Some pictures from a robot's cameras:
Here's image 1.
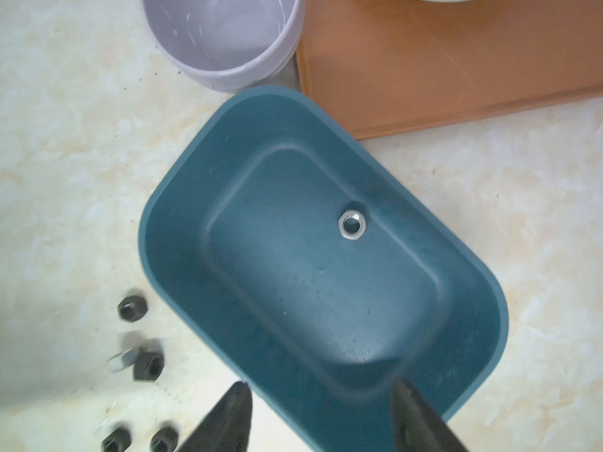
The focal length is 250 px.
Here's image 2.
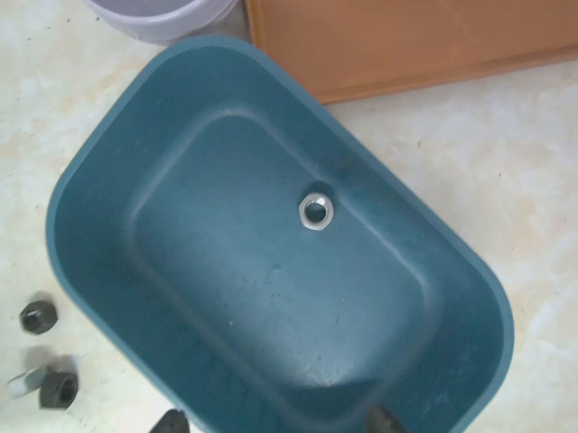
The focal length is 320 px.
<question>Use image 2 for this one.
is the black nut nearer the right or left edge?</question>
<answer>left</answer>
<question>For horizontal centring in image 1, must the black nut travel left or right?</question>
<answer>right</answer>
